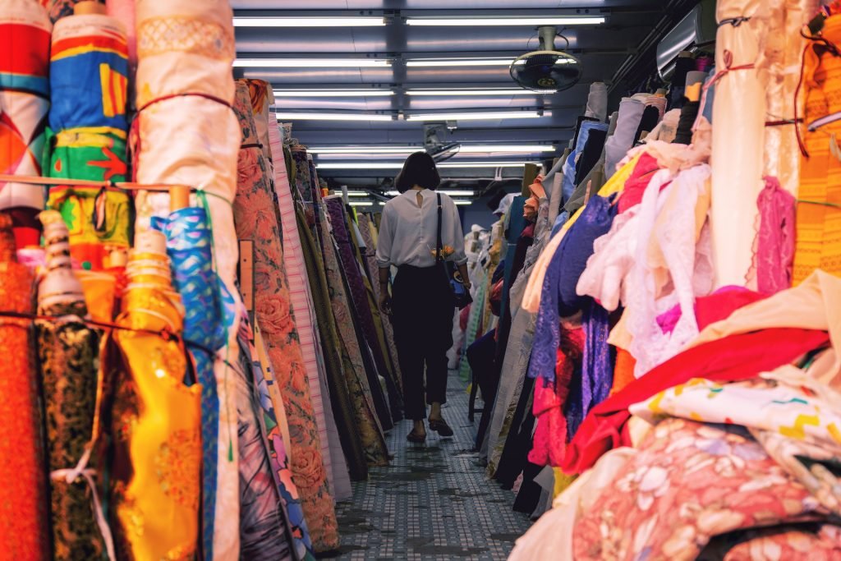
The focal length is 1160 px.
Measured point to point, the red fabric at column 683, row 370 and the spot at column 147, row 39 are 1.78 m apart.
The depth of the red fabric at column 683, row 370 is 3.19 m.
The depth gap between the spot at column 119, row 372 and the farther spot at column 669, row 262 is 0.49 m.
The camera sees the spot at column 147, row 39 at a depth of 3.32 m.
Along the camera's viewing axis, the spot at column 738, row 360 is 3.13 m out.
